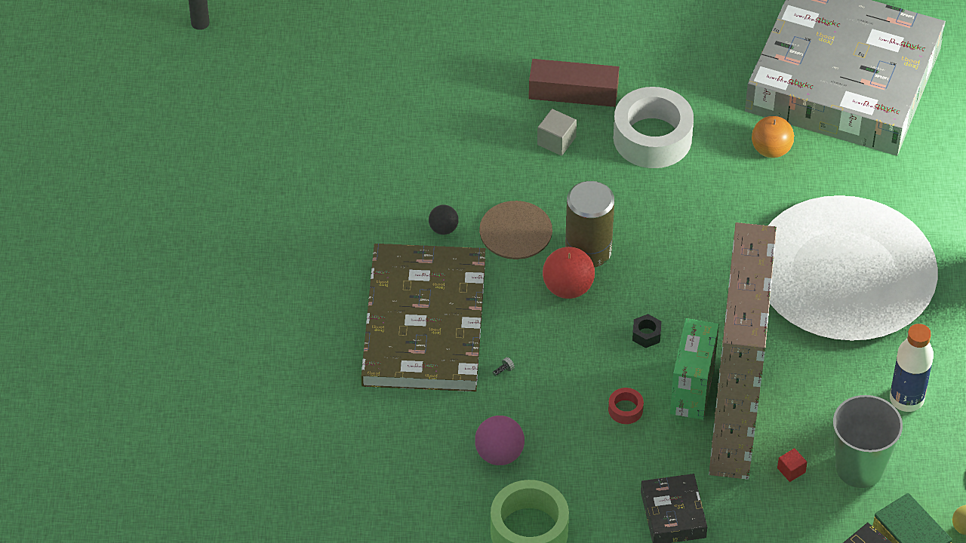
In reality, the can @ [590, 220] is 6 centimeters wide.
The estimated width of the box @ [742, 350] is 5 centimeters.
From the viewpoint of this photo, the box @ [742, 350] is 377 centimeters away.
